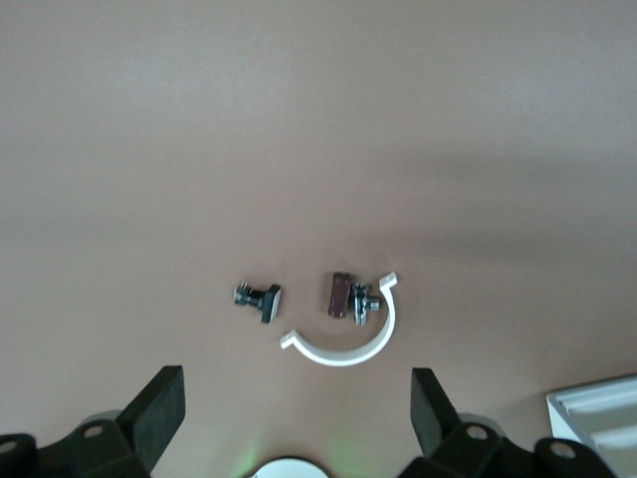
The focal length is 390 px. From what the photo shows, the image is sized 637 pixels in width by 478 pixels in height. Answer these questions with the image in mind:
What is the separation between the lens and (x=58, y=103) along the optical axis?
497mm

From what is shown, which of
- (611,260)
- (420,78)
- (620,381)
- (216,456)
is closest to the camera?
(420,78)

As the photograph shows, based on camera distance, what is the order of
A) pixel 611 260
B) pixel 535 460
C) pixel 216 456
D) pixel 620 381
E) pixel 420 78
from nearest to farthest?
pixel 535 460, pixel 420 78, pixel 611 260, pixel 620 381, pixel 216 456

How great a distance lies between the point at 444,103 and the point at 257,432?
0.591 meters

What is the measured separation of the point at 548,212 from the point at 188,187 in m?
0.491

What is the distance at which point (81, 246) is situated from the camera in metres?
0.560

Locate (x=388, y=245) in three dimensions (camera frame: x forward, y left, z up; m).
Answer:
(0.542, -0.094, -0.003)

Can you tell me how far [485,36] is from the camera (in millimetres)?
455

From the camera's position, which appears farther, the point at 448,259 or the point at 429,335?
the point at 429,335

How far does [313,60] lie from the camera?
0.471 meters

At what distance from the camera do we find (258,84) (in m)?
0.481

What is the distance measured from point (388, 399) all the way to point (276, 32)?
21.99 inches

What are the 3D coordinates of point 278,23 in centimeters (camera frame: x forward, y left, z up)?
(45.9, 5.2, 26.3)

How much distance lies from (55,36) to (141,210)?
0.763 ft

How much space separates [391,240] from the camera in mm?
540

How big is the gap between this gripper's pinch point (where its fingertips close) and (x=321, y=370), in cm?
46.9

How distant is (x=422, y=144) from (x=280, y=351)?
37.0cm

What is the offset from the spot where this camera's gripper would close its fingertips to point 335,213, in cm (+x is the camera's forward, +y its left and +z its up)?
(36.6, -3.0, 10.3)

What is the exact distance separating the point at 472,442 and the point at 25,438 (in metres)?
0.126

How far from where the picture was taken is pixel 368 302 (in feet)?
1.814

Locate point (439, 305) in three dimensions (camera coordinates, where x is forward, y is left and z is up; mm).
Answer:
(568, -174, -91)

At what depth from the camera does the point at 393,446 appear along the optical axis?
2.150ft

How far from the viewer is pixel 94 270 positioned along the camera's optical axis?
1.874 ft

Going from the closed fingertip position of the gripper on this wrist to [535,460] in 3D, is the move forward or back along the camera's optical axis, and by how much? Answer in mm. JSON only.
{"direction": "back", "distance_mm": 67}

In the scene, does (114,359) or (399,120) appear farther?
(114,359)

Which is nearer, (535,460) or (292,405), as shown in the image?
(535,460)

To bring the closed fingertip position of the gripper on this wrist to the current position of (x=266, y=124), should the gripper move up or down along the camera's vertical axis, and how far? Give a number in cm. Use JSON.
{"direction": "up", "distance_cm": 21.5}
